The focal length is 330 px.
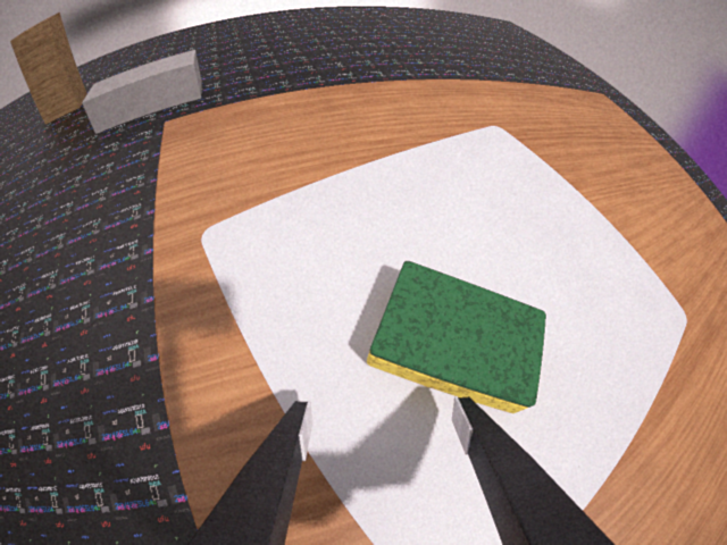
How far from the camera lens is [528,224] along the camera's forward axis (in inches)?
10.86

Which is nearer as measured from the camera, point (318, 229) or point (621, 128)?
point (318, 229)

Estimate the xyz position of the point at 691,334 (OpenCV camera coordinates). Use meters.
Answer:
(0.345, 0.065, 0.225)

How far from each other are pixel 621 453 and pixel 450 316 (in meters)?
0.175

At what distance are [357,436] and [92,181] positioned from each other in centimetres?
193.5

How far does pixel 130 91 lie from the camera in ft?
4.861

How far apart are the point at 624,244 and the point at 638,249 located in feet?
0.090

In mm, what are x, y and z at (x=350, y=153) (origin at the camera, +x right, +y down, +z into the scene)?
(-13, -115, 307)

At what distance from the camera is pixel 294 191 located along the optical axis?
27.2 cm

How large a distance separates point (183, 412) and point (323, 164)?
0.236 meters

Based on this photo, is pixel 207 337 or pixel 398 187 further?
pixel 398 187

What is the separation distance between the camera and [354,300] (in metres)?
0.220

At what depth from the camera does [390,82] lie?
40.9cm

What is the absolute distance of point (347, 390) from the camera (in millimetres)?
187

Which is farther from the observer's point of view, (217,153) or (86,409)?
(86,409)

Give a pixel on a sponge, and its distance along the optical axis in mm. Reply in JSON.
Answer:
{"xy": [460, 340], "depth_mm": 182}

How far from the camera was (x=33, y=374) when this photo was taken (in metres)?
0.771

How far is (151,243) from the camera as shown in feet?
3.723
